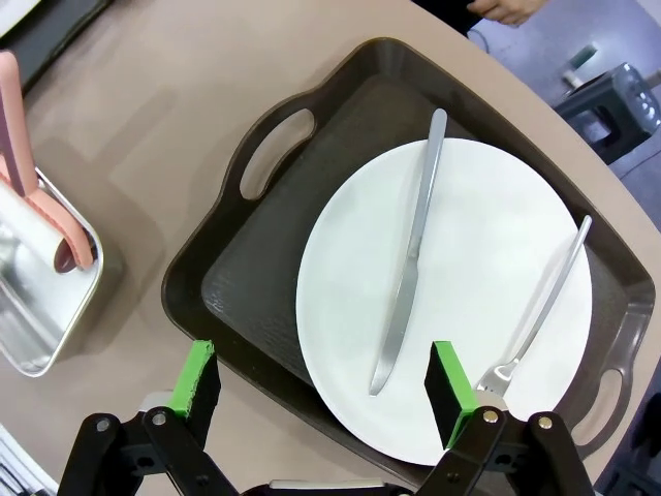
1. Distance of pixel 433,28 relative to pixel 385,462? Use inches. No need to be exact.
15
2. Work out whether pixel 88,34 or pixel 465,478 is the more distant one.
pixel 88,34
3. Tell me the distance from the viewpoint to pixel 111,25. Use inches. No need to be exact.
11
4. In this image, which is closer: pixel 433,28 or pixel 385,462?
pixel 385,462
